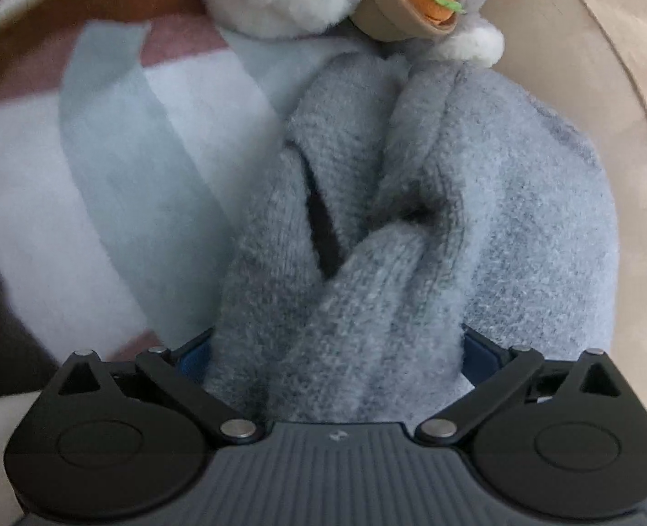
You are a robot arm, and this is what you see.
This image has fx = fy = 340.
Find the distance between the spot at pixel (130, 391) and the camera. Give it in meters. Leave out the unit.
0.088
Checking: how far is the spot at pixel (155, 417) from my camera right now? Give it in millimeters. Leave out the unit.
63
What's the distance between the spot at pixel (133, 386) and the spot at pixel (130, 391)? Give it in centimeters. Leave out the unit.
0.2
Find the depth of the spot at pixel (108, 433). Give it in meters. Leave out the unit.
0.055
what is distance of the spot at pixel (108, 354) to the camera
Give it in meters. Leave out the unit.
0.131
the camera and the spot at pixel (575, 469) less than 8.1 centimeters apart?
yes
